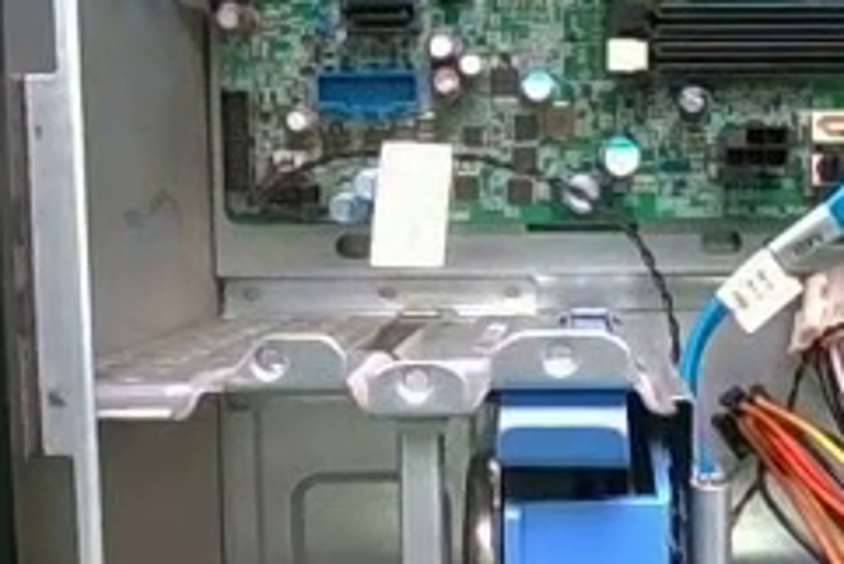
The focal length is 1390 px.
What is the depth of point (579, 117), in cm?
30.8
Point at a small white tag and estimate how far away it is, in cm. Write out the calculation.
Location: (411, 166)
Opposite edges: (407, 268), (416, 143)
Apparent span = sqrt((416 - 407)^2 + (268 - 143)^2) = 125 px
Actual span ≈ 2.4 cm
Depth = focal length * actual span / apparent span = 1390 * 2.4 / 125 = 26.7 cm
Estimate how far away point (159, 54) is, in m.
0.28
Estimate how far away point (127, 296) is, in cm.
26.0
